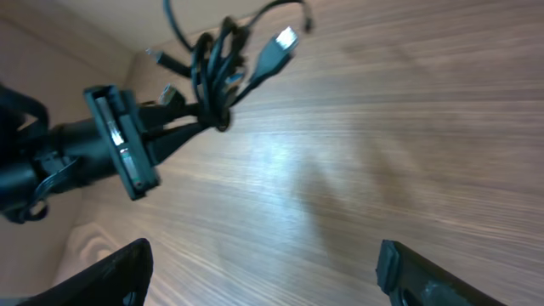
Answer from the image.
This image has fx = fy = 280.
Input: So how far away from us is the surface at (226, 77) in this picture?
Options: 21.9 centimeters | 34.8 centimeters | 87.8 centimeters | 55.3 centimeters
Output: 21.9 centimeters
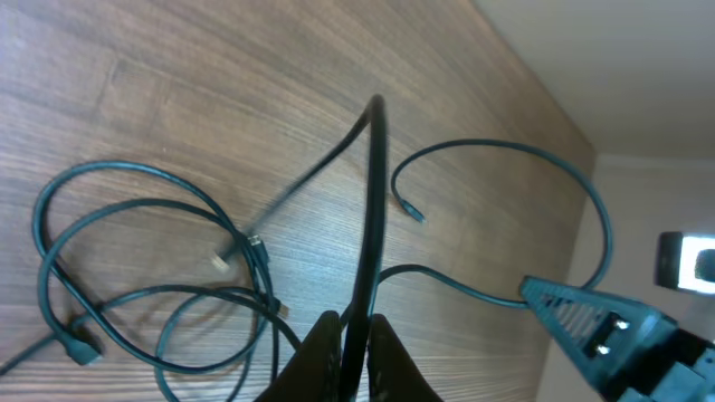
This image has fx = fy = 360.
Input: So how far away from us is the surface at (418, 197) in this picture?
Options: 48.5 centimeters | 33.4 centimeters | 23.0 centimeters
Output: 48.5 centimeters
